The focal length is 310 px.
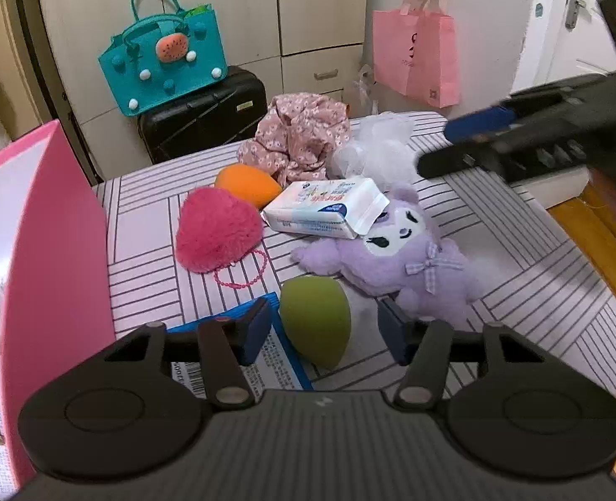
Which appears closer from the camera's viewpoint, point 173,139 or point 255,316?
point 255,316

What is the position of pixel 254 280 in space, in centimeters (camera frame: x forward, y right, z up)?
(20.9, -3.6, -2.0)

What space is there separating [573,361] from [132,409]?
0.252 m

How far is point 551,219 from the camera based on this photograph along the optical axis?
0.777ft

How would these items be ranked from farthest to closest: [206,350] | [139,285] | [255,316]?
[139,285] → [255,316] → [206,350]

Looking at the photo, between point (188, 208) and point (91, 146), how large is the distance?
868 mm

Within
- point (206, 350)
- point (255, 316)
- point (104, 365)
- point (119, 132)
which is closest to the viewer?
point (104, 365)

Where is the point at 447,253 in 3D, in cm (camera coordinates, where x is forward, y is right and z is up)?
(17.9, 8.6, -0.2)

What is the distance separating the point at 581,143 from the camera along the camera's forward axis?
93 millimetres

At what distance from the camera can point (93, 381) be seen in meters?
0.054

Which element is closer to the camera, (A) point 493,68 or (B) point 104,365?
(B) point 104,365

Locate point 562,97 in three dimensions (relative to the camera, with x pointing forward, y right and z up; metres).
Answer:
(0.127, 0.156, 0.092)

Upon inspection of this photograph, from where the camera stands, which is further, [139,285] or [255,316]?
[139,285]

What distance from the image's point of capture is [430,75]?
0.676 metres

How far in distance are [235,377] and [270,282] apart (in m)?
0.142

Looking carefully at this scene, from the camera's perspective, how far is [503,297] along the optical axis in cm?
19.2

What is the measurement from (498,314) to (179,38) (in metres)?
0.741

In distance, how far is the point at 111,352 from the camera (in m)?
0.071

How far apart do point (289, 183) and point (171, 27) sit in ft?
1.929

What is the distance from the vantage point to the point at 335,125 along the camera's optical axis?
24.0 centimetres

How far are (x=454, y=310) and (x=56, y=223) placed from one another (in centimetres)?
24.1

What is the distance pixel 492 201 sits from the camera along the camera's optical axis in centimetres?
25.2

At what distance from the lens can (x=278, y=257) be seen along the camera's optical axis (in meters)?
0.221
